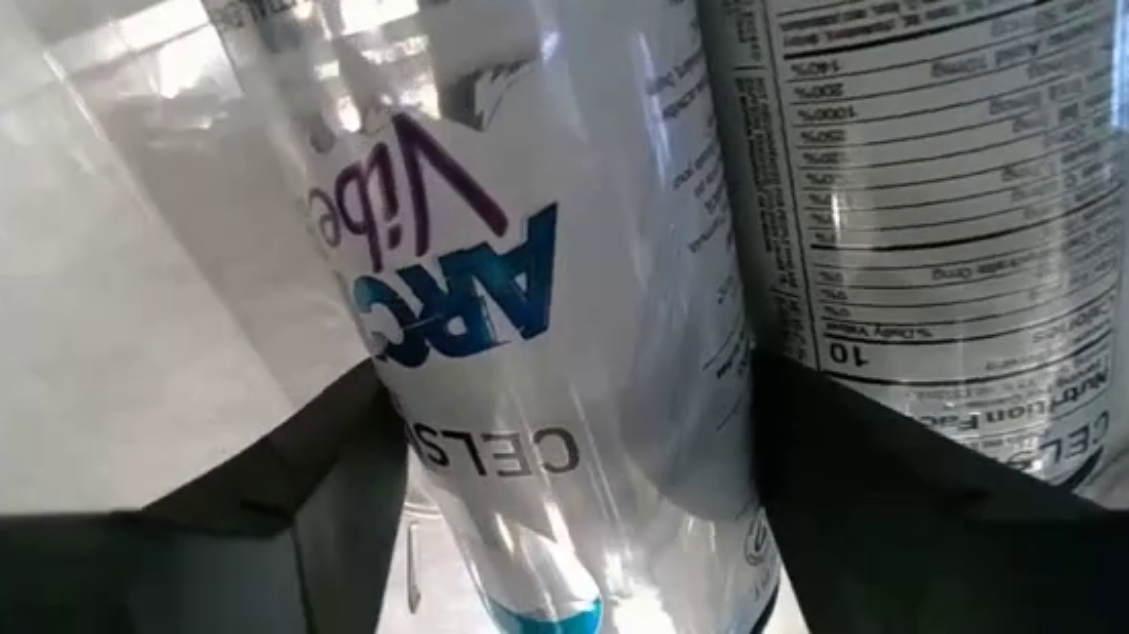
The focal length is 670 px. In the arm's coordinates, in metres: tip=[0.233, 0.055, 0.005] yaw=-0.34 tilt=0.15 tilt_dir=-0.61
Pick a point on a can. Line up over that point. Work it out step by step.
Can: pixel (458, 31)
Spot straight below the gripper: (580, 377)
Gap right in the picture ≈ -0.020 m
Gap up in the picture ≈ 0.056 m
Picture right, in the arm's axes = (cos(yaw), sin(yaw)) = (cos(-0.34), sin(-0.34)) = (0.943, -0.333)
Picture up, in the arm's axes = (-sin(yaw), cos(yaw)) = (0.333, 0.943)
Move = gap right × picture right + gap up × picture up = -0.020 × (0.943, -0.333) + 0.056 × (0.333, 0.943) = (0.000, 0.059) m
Target = tip + move = (0.233, 0.055) + (0.000, 0.059) = (0.233, 0.114) m
Length of the move = √(0.000² + 0.059²) = 0.059 m
Lined up before the move (within 0.02 m)? 0.059 ≥ 0.02, so no
